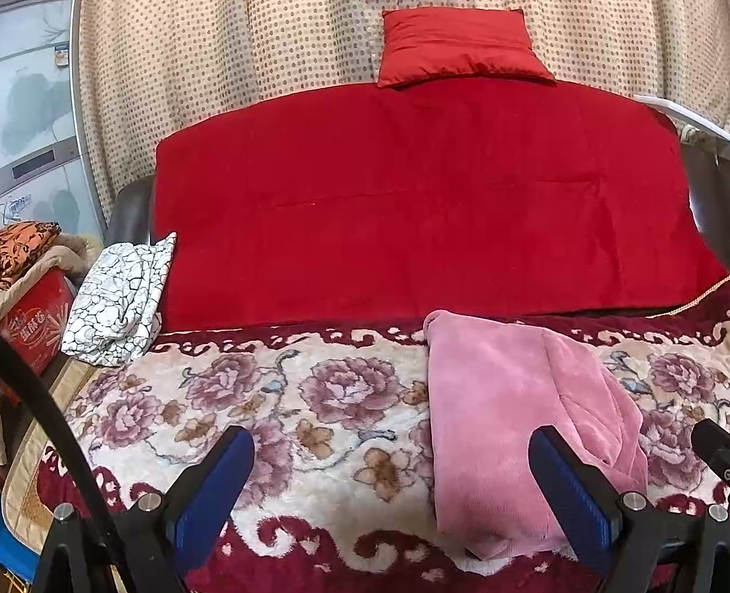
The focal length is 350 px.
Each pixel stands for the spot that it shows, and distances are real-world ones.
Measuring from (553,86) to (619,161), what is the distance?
0.716 feet

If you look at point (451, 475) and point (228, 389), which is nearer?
point (451, 475)

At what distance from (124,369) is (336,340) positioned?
1.468 ft

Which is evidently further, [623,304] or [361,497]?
[623,304]

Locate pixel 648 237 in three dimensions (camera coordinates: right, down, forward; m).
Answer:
(0.580, -0.141, 0.527)

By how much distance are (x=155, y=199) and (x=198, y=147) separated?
0.592 ft

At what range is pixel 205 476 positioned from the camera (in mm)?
80

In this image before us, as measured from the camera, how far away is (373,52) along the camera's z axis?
2.496 ft

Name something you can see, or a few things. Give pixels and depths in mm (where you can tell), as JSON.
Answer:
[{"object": "dotted curtain", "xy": [222, 47]}, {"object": "red cushion", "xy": [458, 53], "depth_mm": 608}, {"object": "red quilt", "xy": [424, 199], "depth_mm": 636}, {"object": "black-and-white cloth", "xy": [121, 300], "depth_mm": 618}, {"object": "pink plush garment", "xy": [509, 423], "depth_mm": 262}, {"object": "flowered blanket", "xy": [301, 395], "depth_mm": 436}]

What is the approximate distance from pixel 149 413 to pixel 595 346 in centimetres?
72.0

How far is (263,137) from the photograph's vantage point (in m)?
0.709

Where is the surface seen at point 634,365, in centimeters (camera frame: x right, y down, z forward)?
(40.0, 9.2, 39.0)

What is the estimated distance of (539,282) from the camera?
56.8 cm

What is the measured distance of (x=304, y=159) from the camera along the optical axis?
0.685 metres

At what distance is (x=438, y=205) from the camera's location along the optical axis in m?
0.630

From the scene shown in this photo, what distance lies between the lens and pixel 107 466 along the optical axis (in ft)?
1.151

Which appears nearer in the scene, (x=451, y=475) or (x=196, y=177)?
(x=451, y=475)

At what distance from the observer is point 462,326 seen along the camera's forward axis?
0.397 meters
